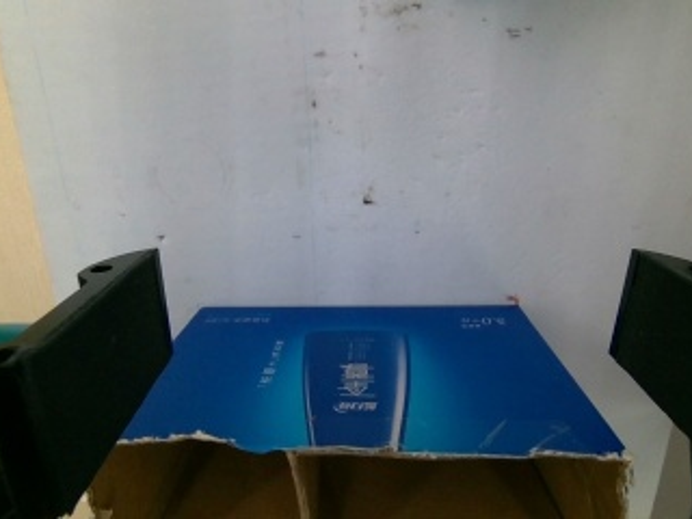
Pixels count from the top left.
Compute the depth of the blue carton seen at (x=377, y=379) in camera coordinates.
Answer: I'd estimate 26.1 cm.
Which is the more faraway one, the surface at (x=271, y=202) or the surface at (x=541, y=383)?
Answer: Probably the surface at (x=271, y=202).
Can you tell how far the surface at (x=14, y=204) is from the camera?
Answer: Somewhere near 35.8 cm.
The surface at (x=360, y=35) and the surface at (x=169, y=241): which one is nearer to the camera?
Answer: Going with the surface at (x=360, y=35).
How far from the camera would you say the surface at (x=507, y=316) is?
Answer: It's about 33.8 cm away.
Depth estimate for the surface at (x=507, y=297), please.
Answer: About 35.7 cm.
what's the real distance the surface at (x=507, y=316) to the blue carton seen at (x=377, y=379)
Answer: Roughly 12.8 cm in a straight line.
